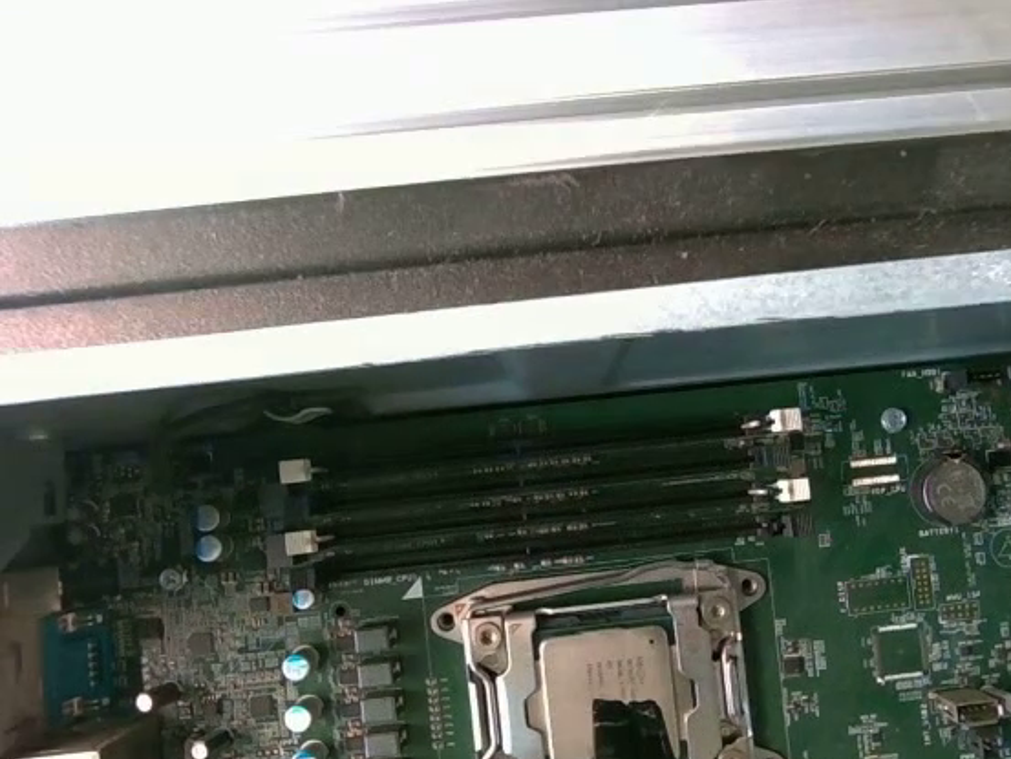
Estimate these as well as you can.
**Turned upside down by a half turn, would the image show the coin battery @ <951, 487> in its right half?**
No

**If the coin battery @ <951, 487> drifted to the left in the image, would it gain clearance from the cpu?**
No

